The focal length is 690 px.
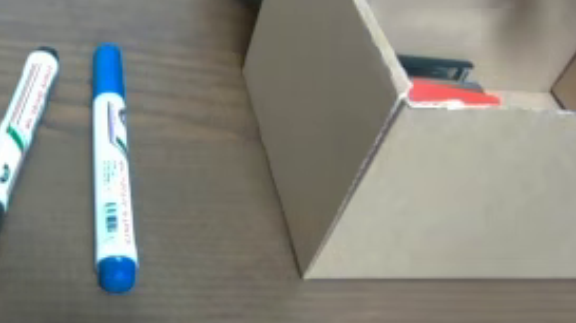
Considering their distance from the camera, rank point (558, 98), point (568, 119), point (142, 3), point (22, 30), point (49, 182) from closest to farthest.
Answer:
point (568, 119), point (49, 182), point (22, 30), point (142, 3), point (558, 98)

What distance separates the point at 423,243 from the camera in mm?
278

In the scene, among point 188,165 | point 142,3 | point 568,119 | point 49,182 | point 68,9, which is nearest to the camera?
point 568,119

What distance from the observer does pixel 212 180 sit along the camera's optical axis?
12.26 inches

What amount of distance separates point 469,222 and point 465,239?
1.2 centimetres

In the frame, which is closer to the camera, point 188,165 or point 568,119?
point 568,119

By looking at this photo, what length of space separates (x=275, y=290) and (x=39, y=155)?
0.390 ft

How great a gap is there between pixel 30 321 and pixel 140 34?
18.9cm

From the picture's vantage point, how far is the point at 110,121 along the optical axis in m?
0.296

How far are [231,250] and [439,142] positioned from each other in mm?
98

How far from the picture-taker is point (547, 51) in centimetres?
41.9

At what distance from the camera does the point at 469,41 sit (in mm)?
398

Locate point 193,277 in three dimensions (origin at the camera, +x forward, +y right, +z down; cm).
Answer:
(27.1, -3.8, 4.6)

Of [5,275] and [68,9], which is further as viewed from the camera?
[68,9]

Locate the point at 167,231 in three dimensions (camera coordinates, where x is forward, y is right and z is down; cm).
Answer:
(28.4, -5.1, 2.9)

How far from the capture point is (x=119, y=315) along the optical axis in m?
0.249

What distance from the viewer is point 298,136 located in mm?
296

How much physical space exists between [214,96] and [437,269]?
0.138 meters

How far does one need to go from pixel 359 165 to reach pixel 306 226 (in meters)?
0.051

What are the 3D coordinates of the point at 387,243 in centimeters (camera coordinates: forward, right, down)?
(27.3, 3.6, 3.1)

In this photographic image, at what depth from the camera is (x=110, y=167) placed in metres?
0.277

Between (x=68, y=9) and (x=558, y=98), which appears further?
(x=558, y=98)

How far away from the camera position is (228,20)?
1.332ft
